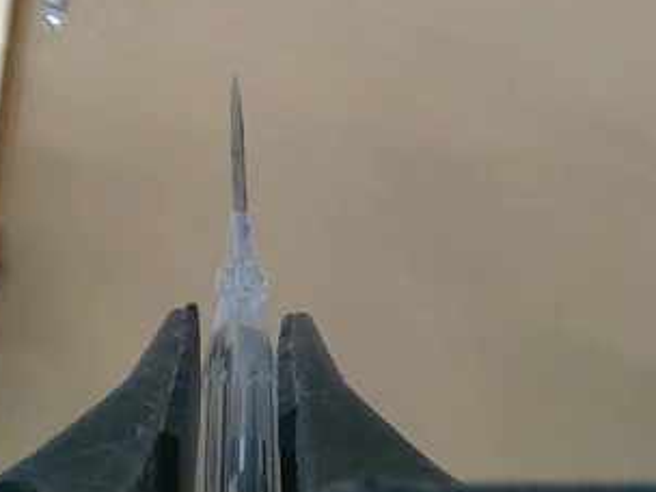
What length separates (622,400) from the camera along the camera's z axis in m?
0.25

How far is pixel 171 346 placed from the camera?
0.408 feet

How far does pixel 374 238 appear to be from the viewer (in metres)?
0.28

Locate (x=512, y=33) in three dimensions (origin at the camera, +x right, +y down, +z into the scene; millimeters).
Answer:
(54, -63, 251)

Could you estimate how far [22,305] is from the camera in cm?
33.8

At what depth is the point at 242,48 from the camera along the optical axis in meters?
0.29

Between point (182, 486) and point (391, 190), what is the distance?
0.19 m

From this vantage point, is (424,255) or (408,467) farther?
(424,255)

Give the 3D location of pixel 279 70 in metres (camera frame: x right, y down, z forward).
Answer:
(-0.016, -0.059, 0.282)

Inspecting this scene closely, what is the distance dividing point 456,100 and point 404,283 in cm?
6.0

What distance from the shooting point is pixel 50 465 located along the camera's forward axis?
0.08 metres

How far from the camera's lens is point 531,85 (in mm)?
251

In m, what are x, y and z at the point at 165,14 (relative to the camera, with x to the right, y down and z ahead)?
(-0.058, -0.083, 0.296)

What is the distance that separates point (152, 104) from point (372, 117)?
0.08 meters

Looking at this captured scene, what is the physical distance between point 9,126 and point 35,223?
0.04 m

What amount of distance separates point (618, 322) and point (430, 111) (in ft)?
0.28

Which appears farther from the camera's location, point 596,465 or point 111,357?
point 111,357

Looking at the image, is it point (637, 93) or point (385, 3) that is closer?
point (637, 93)

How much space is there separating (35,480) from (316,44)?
0.22 m

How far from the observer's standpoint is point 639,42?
23.8 cm

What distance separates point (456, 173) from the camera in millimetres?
263

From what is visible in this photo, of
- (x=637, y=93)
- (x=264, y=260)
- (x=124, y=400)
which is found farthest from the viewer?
(x=264, y=260)

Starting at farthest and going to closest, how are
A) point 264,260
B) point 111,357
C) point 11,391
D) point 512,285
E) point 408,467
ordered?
point 11,391, point 111,357, point 264,260, point 512,285, point 408,467
